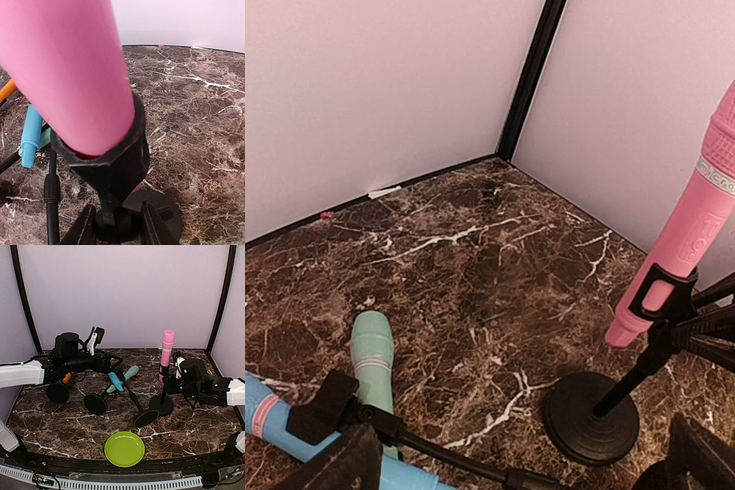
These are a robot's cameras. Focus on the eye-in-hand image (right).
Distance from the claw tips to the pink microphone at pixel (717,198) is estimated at 183 mm.
